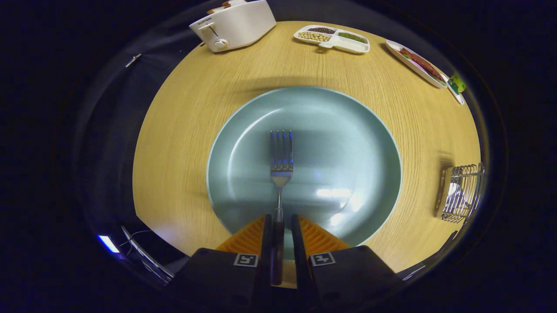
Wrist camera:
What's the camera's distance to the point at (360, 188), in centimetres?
Roughly 14.2 cm.
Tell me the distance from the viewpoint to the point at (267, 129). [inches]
6.3 in.
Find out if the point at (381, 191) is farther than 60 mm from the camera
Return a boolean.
True
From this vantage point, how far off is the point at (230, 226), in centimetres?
It's about 14.0 cm away.
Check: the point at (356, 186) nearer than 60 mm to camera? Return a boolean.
False
